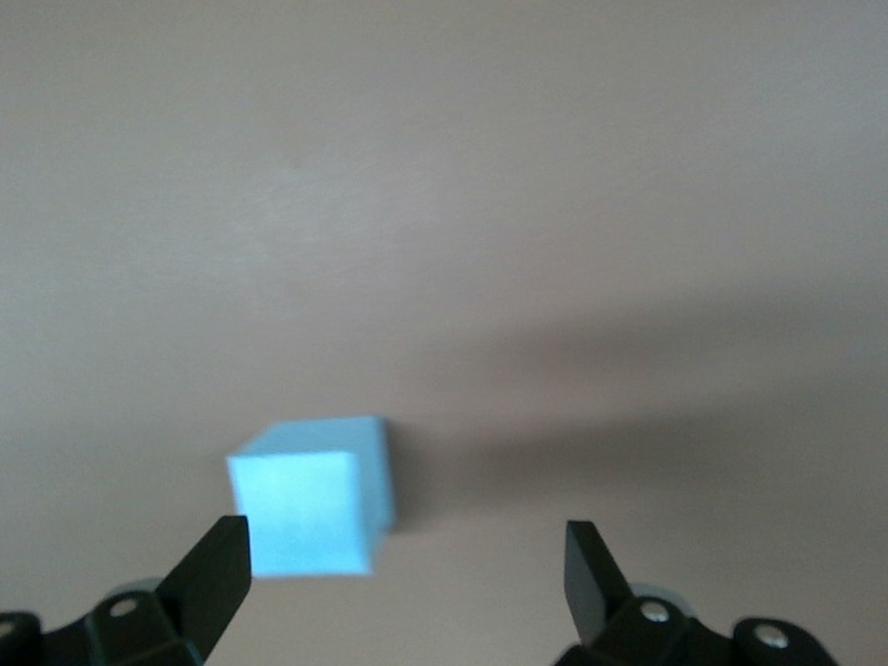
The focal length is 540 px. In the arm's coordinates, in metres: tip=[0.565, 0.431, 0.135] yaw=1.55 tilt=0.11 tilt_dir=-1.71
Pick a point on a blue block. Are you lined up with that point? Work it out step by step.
Blue block: at (312, 479)
Spot straight below the gripper: (452, 416)
Offset right in the image: about -0.059 m
Offset up in the image: about -0.013 m
Image right, in the arm's axes = (cos(yaw), sin(yaw)) = (cos(1.55), sin(1.55)) = (0.021, 1.000)
Image up, in the arm's axes = (-sin(yaw), cos(yaw)) = (-1.000, 0.021)
Move = offset right * image right + offset up * image up = -0.059 * (0.021, 1.000) + (-0.013) * (-1.000, 0.021) = (0.012, -0.059) m
Goal = tip + move = (0.565, 0.431) + (0.012, -0.059) = (0.577, 0.372) m
Length of the move = sqrt(0.012^2 + (-0.059)^2) = 0.060 m
Lined up (within 0.02 m)? 0.060 >= 0.02, so no
